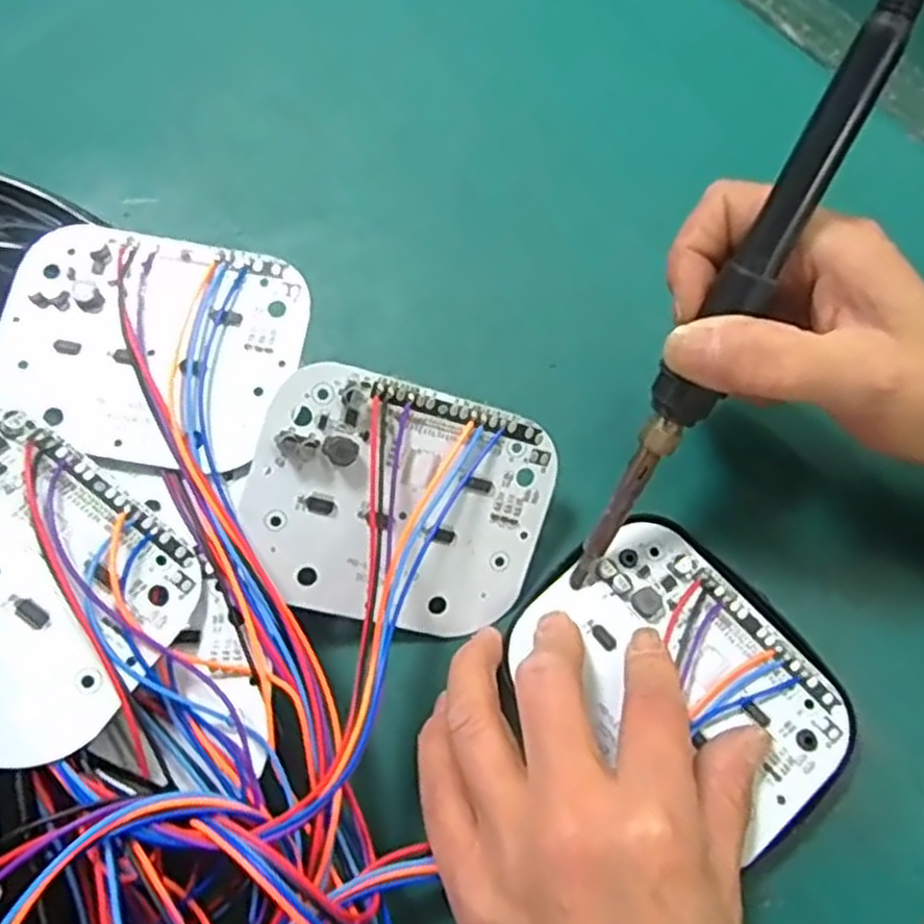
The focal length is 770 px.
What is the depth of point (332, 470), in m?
0.260
